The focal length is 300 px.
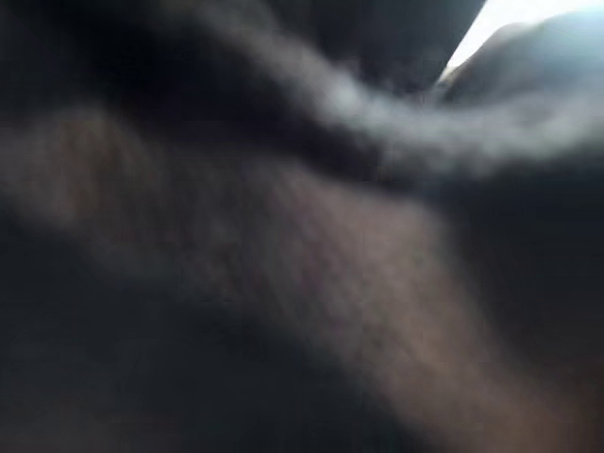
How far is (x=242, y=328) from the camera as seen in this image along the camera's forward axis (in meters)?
0.043

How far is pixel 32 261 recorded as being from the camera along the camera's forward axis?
40mm

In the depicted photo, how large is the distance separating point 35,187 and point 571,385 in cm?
9.7

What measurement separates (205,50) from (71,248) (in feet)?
0.114

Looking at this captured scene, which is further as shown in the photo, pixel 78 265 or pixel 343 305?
pixel 343 305

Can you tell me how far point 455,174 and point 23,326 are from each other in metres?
0.071

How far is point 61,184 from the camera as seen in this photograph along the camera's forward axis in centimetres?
4.2

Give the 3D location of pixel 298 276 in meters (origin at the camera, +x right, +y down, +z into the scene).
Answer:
(0.002, 0.005, 0.046)

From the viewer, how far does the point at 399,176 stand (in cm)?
5.5

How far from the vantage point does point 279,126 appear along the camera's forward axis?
0.170 feet

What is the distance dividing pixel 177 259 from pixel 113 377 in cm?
1.7

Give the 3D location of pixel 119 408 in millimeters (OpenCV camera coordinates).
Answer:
(-21, 21, 37)

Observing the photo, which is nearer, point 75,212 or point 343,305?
point 75,212

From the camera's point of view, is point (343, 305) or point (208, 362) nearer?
point (208, 362)

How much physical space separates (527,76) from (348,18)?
0.033m

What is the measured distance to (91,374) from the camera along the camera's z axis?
0.126 ft

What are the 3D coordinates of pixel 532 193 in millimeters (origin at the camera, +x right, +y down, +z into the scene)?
(40, -8, 48)

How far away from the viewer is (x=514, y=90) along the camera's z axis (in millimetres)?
53

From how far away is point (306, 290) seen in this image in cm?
6.4

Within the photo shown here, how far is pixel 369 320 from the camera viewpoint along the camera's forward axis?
0.211 ft

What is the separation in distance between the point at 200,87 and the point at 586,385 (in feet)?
0.288
